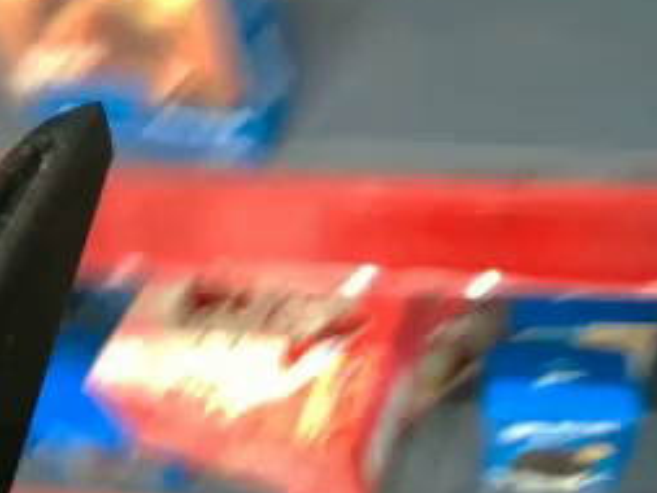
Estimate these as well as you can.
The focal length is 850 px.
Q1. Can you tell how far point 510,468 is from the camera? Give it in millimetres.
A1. 584

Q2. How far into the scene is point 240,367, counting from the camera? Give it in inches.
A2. 17.7

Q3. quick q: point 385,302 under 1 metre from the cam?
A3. yes

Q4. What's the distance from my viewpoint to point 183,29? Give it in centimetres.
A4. 24.5

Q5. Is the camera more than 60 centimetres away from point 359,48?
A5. no

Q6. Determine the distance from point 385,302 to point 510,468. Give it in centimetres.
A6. 19.6

